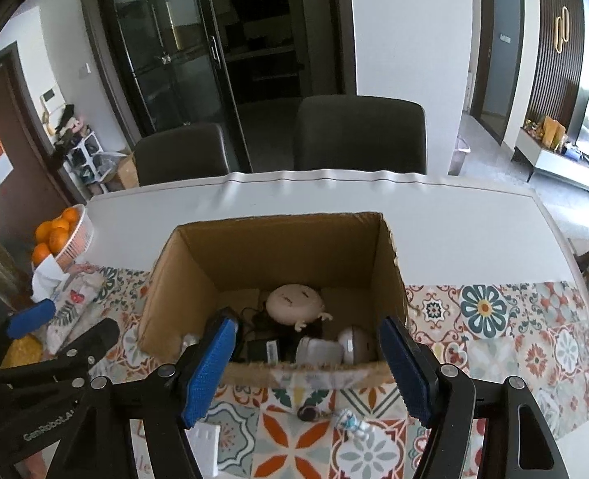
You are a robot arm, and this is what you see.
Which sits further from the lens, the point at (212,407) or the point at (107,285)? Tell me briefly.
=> The point at (107,285) is further away.
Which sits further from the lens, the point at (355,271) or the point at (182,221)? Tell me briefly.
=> The point at (182,221) is further away.
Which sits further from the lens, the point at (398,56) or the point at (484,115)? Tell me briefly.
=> The point at (484,115) is further away.
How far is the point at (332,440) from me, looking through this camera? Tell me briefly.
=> 22.8 cm from the camera.
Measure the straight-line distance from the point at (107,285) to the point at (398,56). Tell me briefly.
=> The distance is about 142.7 cm.
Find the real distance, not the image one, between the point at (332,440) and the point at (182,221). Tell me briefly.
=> approx 50.6 cm
